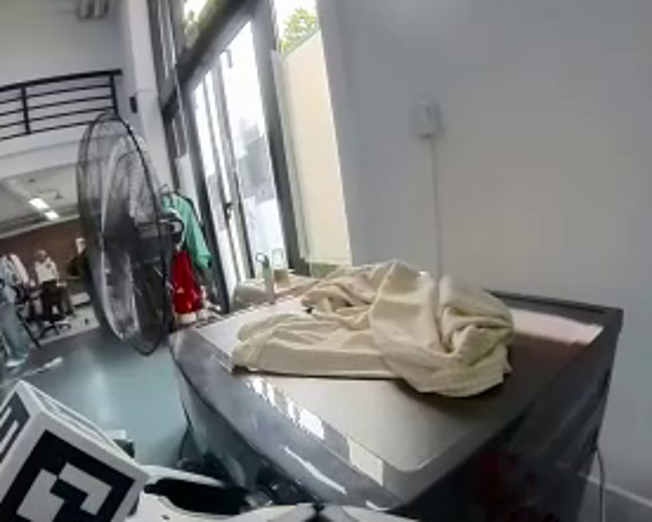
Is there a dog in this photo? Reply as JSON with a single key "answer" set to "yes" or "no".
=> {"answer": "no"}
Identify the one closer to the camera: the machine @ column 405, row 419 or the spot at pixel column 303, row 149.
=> machine @ column 405, row 419
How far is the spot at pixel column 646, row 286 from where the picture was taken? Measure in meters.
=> 0.571
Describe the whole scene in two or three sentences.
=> A crumpled cream-coloured cloth lies on top of a dark, box-like surface beside a pale wall. To the left are a large fan, some hanging red and green clothing and tall dark-framed windows. Further back is an open room with people in it, with a black railing above.
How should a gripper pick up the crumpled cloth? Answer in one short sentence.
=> Pinch a raised fold from above and lift slowly so the cloth doesn't slip.
